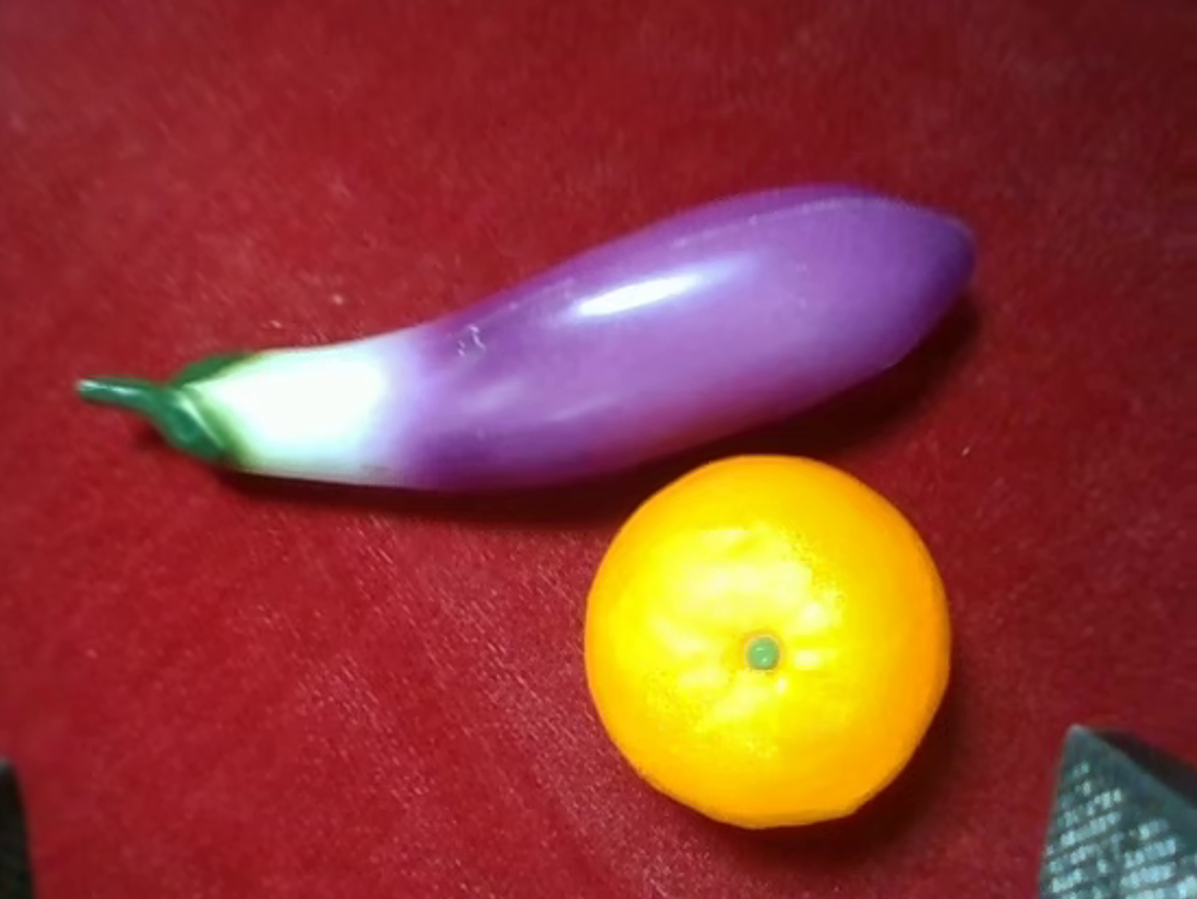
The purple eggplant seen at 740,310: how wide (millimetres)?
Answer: 44
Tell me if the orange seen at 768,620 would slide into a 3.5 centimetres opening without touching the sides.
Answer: no
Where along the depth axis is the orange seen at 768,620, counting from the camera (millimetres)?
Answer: 244
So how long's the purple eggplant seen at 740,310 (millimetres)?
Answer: 178
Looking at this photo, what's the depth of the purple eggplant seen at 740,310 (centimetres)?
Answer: 27
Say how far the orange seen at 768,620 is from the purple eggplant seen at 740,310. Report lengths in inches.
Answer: 3
